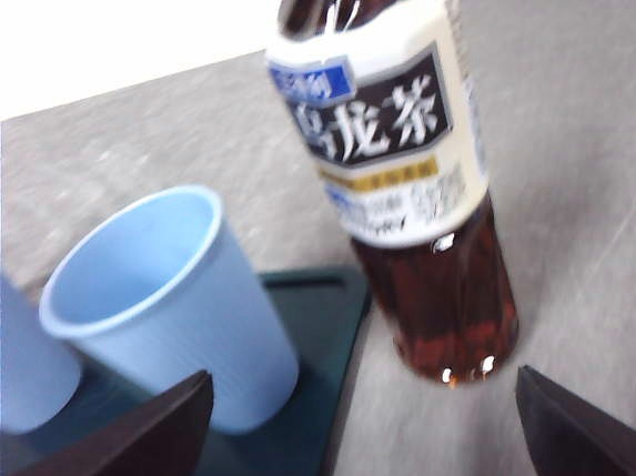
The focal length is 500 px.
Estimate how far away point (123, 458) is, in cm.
8.5
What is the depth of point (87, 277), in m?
0.221
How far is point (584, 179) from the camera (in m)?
0.308
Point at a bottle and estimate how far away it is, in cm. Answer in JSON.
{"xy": [371, 77], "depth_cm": 14.8}
